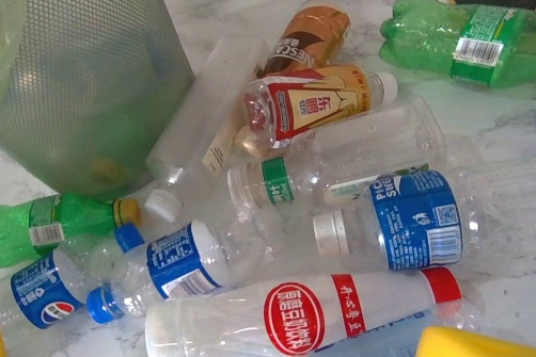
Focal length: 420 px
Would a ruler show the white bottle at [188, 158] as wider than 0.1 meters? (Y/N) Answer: N
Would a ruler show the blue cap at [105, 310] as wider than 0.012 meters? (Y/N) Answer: Y
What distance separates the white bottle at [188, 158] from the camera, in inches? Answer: 14.7 inches
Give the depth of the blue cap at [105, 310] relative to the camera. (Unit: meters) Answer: 0.340 meters
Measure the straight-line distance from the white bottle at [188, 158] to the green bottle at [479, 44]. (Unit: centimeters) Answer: 25.1 centimeters
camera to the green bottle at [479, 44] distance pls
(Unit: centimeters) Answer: 32.6 centimeters
